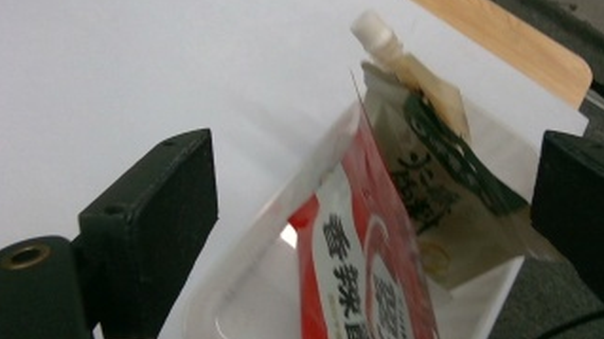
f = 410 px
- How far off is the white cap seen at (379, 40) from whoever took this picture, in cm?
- About 22.1 cm.
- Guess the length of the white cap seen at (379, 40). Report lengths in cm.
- About 3.0 cm.
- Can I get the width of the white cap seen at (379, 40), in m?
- About 0.017 m.
